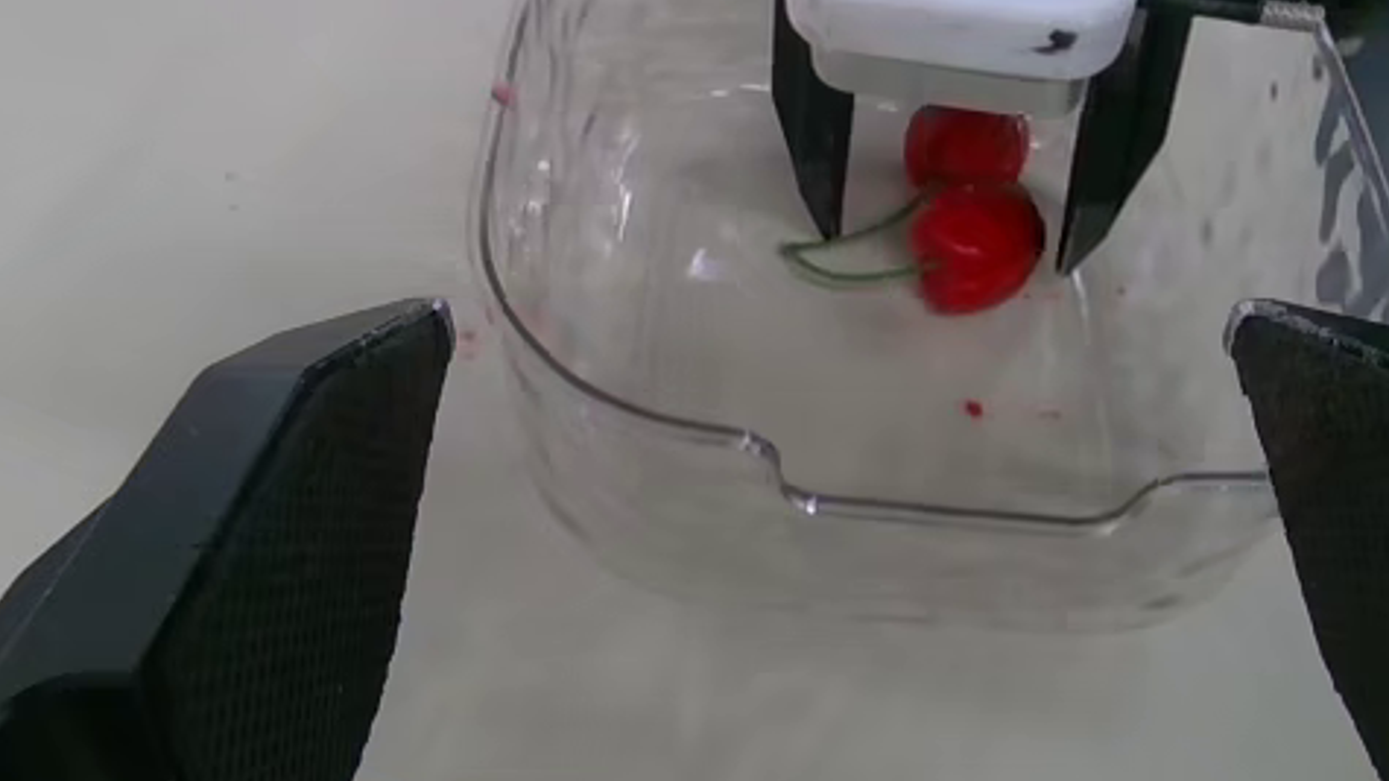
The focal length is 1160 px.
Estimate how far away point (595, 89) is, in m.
0.299
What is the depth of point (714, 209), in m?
0.282
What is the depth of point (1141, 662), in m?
0.220
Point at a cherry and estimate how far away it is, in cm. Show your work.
Pixel: (954, 147)
Opposite edges: (905, 147), (1027, 147)
Span in pixels = 1027 - 905 = 122 px
Physical span: about 2.9 cm
Distance from the camera = focal length * physical span / span in pixels = 1160 * 2.9 / 122 = 27.6 cm
